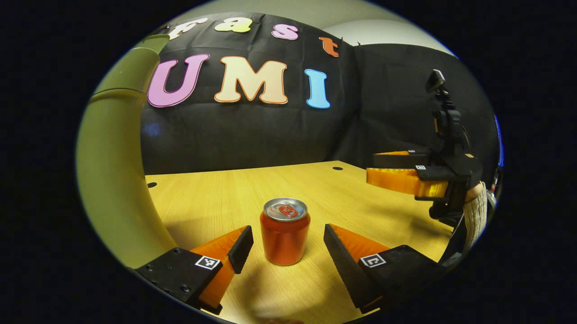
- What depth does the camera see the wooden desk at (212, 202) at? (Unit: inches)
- 12.7 in
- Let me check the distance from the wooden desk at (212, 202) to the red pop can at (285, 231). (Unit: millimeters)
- 275 mm
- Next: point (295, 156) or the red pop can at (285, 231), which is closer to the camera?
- the red pop can at (285, 231)
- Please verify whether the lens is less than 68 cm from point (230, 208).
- yes
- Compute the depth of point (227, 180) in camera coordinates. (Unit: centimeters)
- 49.3 cm
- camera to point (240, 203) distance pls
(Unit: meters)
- 0.337 m
